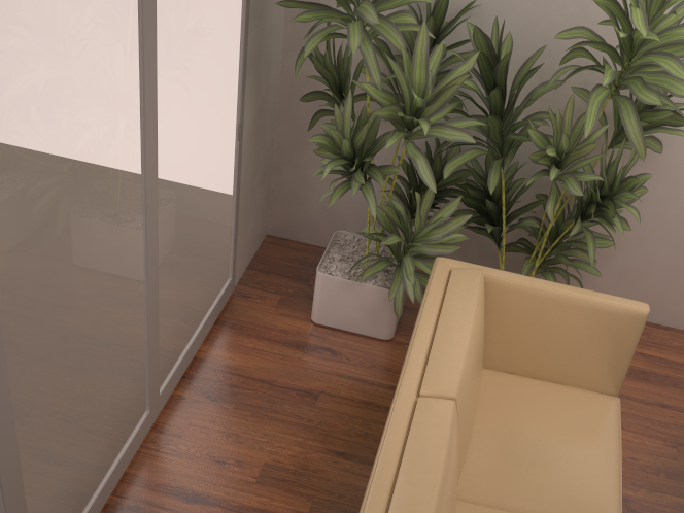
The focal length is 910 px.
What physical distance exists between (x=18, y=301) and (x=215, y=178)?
63.7 inches

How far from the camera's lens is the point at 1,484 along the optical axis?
2.52 metres

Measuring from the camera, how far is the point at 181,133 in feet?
11.1

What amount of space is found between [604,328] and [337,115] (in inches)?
55.0

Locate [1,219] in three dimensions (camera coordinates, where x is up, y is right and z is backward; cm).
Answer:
(9, -84, -224)

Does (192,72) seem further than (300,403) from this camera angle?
No

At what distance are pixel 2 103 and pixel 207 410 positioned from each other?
207cm

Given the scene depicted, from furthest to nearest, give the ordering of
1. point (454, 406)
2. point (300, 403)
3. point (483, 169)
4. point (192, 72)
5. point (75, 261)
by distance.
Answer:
point (483, 169) > point (300, 403) > point (192, 72) > point (454, 406) > point (75, 261)

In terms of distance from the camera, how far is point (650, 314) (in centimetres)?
484

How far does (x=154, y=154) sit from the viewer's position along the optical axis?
3132 millimetres

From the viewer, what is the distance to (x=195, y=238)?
3.82 m

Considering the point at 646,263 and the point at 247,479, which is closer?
the point at 247,479

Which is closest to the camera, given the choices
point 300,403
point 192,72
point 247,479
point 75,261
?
point 75,261

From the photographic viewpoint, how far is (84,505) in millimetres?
3221

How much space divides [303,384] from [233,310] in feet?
2.07

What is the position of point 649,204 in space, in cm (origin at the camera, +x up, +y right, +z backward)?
(25, 152, -453)

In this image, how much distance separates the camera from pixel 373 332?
14.6 feet

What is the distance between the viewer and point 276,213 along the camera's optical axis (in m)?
5.07

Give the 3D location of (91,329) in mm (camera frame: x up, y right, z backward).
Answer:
(-236, -814, -2935)

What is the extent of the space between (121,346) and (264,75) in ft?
5.51

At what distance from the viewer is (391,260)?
14.9ft

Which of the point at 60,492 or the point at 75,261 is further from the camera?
the point at 60,492

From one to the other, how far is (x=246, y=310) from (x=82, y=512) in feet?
5.08
